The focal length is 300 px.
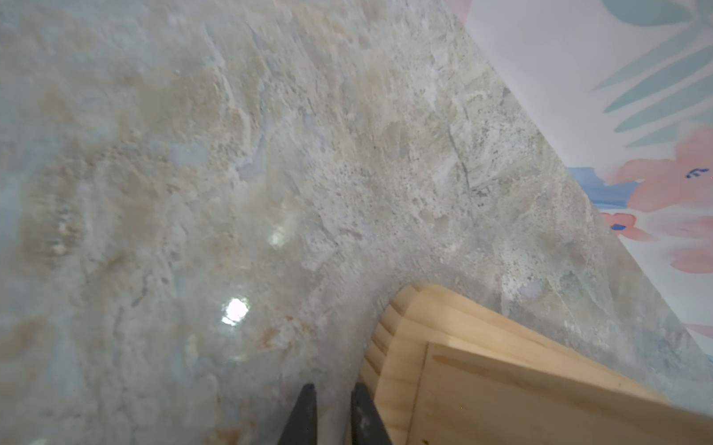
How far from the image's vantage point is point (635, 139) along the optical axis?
198 millimetres

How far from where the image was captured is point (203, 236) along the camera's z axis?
87mm

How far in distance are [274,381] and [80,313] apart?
0.055m

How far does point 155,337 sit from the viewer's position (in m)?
0.077

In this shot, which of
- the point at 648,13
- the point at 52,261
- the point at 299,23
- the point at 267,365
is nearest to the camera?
the point at 52,261

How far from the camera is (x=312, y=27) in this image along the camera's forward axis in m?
0.115

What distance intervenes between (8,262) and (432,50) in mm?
170

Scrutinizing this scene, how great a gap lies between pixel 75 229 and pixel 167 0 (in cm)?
7.0

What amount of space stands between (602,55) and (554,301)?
12.9 centimetres

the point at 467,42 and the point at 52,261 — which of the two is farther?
the point at 467,42

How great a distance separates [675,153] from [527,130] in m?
0.094

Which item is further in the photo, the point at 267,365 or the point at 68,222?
the point at 267,365

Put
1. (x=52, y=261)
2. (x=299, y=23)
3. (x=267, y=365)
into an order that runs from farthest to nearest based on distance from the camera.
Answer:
1. (x=299, y=23)
2. (x=267, y=365)
3. (x=52, y=261)

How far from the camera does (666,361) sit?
25.5 cm

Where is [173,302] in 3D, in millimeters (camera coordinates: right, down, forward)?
(-52, 21, 81)

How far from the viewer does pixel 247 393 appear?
0.087 metres

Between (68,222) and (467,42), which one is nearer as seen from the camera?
(68,222)

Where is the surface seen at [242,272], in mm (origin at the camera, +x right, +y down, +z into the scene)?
(-36, 15, 91)

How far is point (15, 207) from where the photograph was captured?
6.6 centimetres

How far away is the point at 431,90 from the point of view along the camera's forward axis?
0.478 ft

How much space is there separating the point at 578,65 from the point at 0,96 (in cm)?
24.5

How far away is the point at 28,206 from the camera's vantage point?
67 millimetres

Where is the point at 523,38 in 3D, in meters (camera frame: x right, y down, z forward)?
(0.094, -0.098, 0.178)
